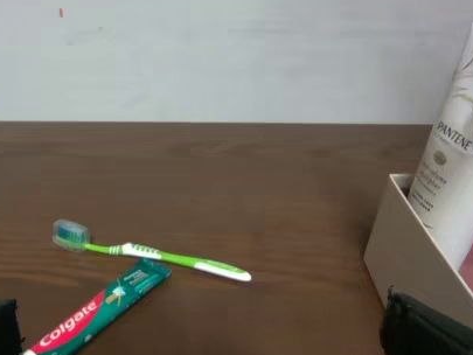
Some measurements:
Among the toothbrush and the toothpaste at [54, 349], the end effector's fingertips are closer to the toothpaste.
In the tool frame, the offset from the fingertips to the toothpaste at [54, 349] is 3.7 inches to the left, 5.5 inches down and 4.2 inches forward.
